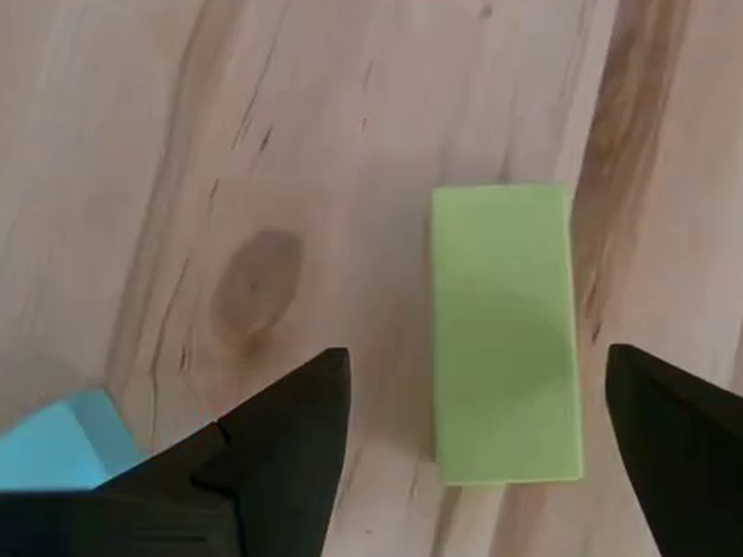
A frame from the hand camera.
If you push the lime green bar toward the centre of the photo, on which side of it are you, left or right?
right
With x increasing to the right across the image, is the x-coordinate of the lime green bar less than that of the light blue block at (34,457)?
no
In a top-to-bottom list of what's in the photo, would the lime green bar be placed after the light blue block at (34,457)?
no
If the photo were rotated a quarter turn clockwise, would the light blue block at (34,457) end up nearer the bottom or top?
top
